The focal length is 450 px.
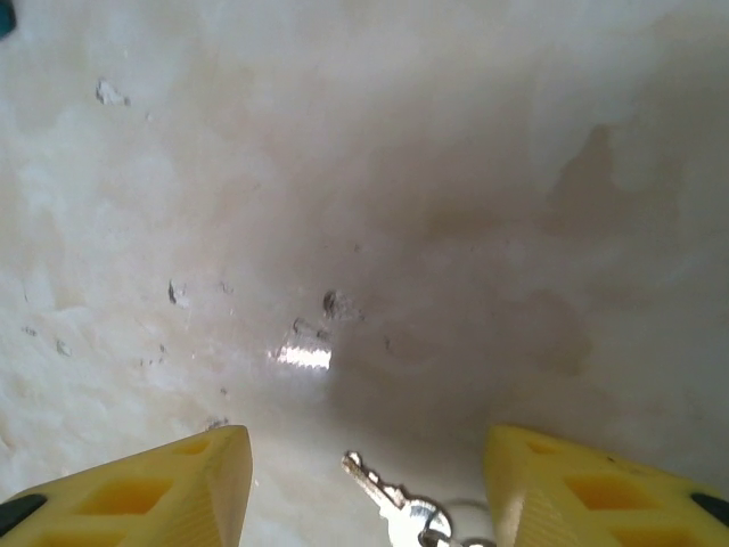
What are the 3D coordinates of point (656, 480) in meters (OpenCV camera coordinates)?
(0.044, 0.031, 0.067)

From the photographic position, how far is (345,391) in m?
0.103

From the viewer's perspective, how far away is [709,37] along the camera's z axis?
6.6cm

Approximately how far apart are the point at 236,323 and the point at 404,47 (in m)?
0.073

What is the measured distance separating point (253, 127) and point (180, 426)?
0.085 meters

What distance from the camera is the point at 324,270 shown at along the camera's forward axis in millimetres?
99

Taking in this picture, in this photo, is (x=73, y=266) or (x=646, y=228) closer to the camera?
(x=646, y=228)

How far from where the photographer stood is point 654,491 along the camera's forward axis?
6.4cm

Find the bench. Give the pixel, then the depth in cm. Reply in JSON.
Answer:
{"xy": [456, 171], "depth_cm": 8.4}

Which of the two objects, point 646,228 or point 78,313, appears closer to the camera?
point 646,228

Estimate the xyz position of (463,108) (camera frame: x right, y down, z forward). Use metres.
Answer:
(0.018, -0.031, 0.082)

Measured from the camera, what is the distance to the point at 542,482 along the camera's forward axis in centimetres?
6.7

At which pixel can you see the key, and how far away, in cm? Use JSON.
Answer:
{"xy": [387, 499], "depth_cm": 10.4}

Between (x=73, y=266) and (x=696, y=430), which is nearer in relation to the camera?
(x=696, y=430)

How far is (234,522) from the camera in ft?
0.278

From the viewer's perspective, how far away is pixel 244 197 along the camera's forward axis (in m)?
0.103

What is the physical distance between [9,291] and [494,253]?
0.507 feet

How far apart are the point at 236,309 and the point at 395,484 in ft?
0.185

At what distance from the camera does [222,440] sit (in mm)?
82
